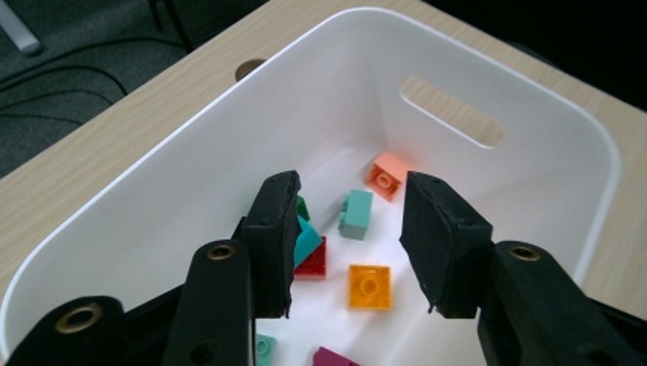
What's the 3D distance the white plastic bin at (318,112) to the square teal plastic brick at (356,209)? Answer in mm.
around 83mm
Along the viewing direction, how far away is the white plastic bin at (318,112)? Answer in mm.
around 262mm
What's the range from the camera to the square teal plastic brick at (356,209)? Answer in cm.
around 26.7cm
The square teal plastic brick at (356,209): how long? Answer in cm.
around 3.8cm
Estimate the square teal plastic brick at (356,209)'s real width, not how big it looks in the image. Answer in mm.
around 22mm
